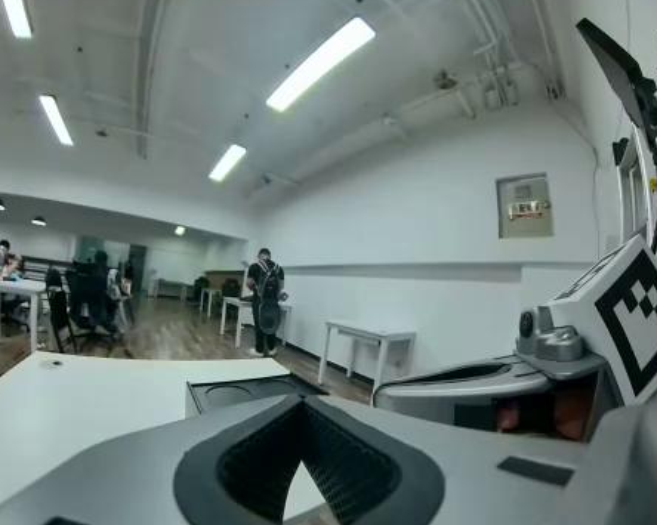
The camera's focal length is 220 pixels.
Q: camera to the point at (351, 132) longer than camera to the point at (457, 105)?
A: yes
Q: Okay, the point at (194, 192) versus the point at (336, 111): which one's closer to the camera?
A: point at (336, 111)
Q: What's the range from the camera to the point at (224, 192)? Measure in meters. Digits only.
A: 4.45
